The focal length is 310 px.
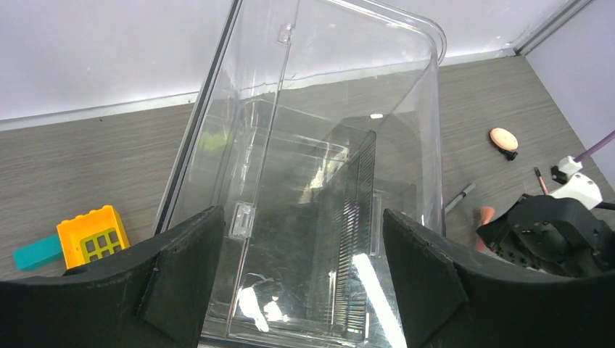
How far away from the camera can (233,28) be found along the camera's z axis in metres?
0.19

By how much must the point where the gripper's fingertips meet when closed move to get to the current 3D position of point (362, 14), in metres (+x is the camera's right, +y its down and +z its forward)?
(0.047, -0.148, 0.101)

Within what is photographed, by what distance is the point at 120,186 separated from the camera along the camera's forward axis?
17.76 inches

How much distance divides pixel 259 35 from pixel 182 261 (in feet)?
0.53

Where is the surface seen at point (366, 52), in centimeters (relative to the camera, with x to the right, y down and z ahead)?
(5.2, -10.8, 27.3)

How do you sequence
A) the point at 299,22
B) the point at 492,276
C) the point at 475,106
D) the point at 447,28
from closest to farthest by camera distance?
1. the point at 492,276
2. the point at 299,22
3. the point at 447,28
4. the point at 475,106

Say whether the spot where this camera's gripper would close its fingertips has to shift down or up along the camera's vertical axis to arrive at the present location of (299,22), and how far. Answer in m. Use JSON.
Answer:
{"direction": "up", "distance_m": 0.134}

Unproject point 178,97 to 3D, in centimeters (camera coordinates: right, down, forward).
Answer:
(-21.9, -13.4, 53.1)

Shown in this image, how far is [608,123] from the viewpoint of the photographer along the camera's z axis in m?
0.70

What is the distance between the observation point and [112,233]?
42.0 centimetres

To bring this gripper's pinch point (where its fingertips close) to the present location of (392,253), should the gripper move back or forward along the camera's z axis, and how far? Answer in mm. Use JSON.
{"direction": "back", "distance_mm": 18}

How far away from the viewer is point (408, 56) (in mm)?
277

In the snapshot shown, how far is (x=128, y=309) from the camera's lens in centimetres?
7.1

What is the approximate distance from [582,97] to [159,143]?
92.4 cm

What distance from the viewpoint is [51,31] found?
370 millimetres

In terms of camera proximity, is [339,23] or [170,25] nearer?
[339,23]

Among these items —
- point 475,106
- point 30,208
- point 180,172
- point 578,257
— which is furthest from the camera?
point 475,106

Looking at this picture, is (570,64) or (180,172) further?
(570,64)

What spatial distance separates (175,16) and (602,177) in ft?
3.02

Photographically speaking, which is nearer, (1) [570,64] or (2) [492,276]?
(2) [492,276]

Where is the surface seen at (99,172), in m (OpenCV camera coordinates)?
(-0.301, -0.005, 0.451)

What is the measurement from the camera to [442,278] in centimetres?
8.4

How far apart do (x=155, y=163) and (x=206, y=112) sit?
1.139 feet

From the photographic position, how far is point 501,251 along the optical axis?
1.515 feet

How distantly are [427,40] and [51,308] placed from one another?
11.69 inches

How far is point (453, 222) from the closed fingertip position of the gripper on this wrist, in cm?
49.5

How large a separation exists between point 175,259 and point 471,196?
610 millimetres
